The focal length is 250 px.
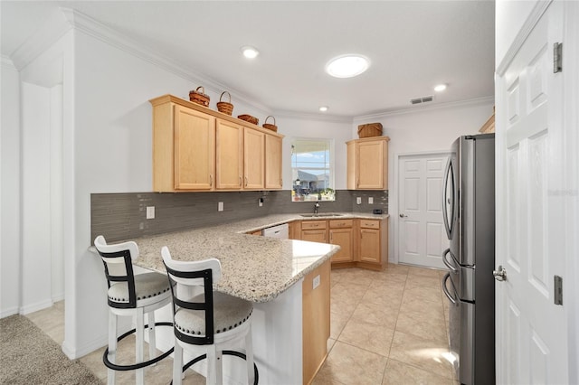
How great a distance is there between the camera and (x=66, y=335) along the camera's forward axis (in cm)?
216

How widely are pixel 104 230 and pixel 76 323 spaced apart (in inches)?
31.3

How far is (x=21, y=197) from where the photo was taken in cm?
274

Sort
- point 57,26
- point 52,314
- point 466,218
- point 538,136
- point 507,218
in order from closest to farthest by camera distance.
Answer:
point 538,136 → point 507,218 → point 466,218 → point 57,26 → point 52,314

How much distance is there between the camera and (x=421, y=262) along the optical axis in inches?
176

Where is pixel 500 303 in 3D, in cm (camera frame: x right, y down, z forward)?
(125, 66, 146)

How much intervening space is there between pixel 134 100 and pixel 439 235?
192 inches

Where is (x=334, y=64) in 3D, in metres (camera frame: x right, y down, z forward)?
(0.52, -1.50, 2.88)

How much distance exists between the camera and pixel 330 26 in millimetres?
2199

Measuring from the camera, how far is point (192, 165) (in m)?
2.68

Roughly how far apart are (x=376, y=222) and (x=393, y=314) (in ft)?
5.80

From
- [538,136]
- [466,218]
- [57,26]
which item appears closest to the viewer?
[538,136]

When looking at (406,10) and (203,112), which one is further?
(203,112)

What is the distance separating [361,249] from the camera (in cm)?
438

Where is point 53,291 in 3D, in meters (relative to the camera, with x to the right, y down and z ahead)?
(-2.89, 1.22, 3.02)

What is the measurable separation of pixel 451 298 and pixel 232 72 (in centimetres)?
330

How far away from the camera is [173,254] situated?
1.86m

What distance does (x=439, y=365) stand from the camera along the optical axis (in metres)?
1.96

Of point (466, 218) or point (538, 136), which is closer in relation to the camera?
point (538, 136)

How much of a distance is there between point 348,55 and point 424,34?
729 mm

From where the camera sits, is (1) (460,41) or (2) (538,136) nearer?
(2) (538,136)

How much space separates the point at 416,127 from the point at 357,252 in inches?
98.7

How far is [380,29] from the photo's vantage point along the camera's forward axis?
223 cm
